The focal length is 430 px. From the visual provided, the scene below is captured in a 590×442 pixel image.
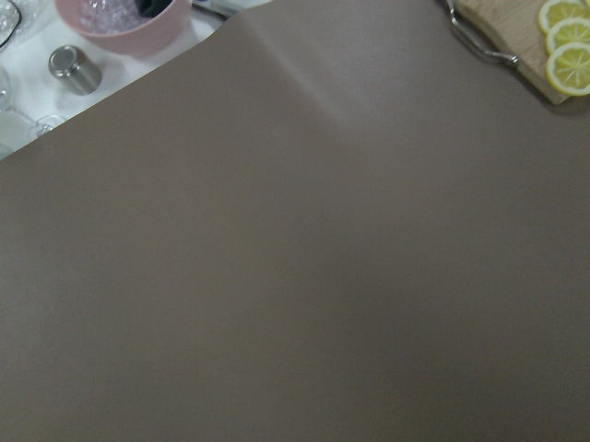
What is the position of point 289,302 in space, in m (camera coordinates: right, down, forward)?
(-0.006, 0.078, 0.424)

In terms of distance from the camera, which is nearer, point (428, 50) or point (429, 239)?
point (429, 239)

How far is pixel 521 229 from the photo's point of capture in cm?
41.7

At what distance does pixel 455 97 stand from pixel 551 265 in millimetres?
200

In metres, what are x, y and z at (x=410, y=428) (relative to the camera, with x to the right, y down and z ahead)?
(0.102, 0.182, 0.379)

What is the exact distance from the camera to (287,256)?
0.437 metres

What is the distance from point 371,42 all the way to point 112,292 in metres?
0.400

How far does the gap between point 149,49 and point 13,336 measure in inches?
15.53

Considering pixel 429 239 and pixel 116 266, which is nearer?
pixel 429 239

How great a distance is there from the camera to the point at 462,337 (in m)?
0.395

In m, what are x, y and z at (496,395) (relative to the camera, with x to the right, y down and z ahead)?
(0.178, 0.152, 0.378)

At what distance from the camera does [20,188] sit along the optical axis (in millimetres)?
498

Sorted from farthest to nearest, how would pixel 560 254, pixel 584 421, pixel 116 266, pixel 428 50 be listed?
1. pixel 428 50
2. pixel 116 266
3. pixel 560 254
4. pixel 584 421

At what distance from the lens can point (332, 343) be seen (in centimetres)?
40.7

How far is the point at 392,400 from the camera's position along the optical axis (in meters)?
0.387

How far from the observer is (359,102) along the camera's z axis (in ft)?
1.568

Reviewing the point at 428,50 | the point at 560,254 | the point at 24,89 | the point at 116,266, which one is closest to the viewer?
the point at 560,254

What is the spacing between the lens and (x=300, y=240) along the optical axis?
44.0 centimetres

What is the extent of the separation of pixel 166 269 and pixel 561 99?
1.458ft

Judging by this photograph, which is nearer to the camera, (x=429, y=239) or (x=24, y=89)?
(x=429, y=239)

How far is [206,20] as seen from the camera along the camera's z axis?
64.5 centimetres

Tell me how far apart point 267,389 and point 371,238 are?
17.7 cm

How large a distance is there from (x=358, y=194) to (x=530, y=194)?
0.170 m
